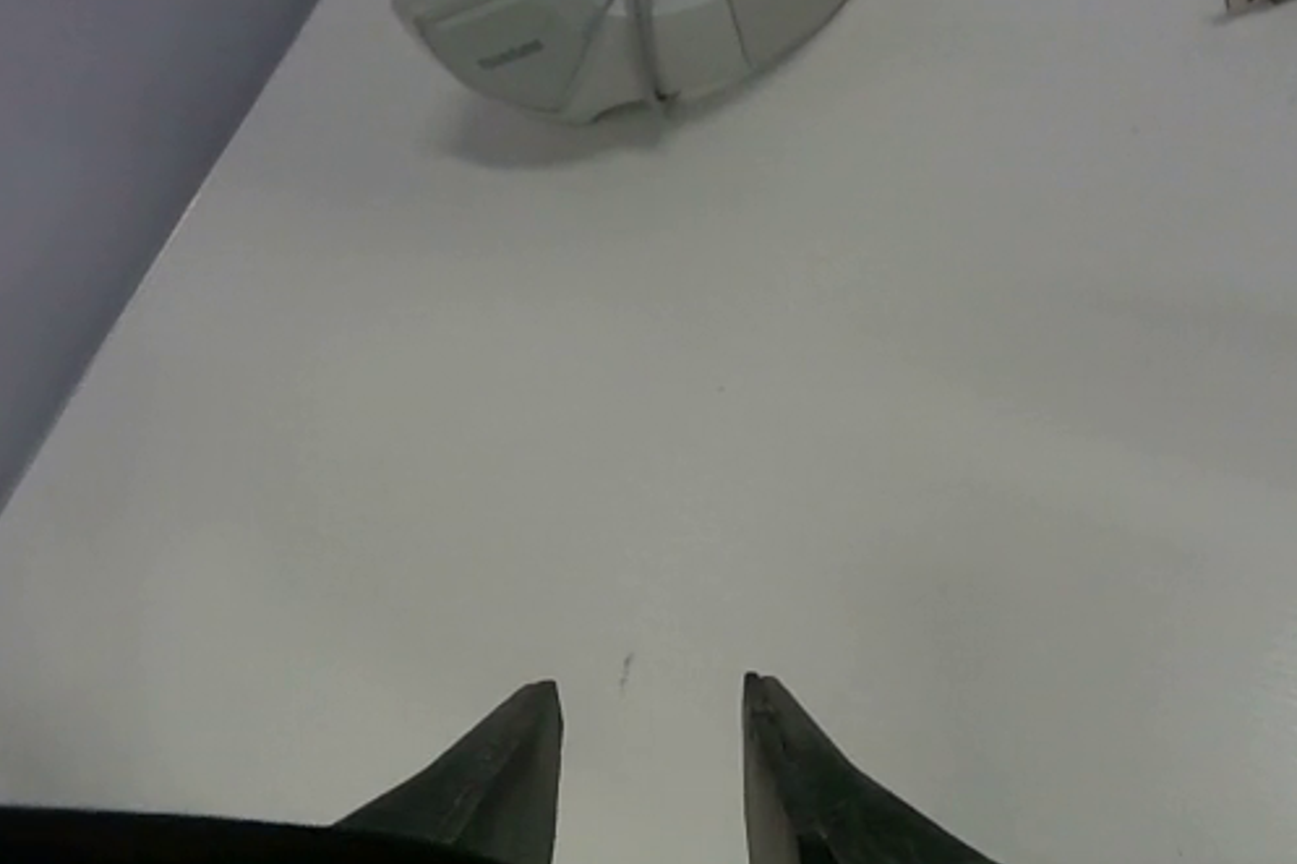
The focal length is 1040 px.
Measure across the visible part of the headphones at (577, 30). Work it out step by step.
Actual size: about 16.5 cm
Endpoints: (411, 30), (818, 30)
Apparent size = 818 - 411 = 407 px
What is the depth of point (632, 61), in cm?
39.0
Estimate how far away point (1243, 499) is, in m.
0.266
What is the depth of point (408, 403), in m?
0.438
